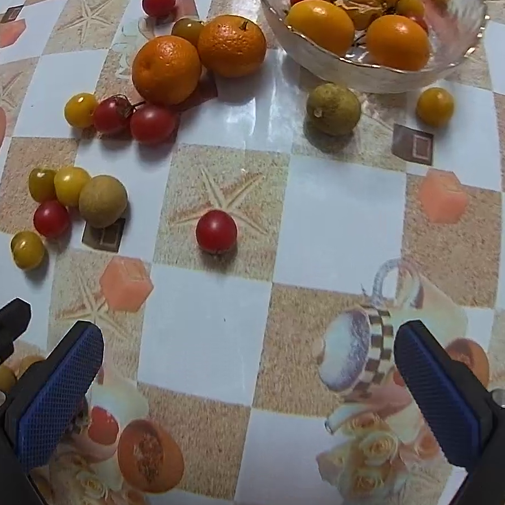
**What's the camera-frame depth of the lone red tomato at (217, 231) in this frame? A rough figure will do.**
16 centimetres

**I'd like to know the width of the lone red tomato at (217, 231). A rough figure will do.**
2 centimetres

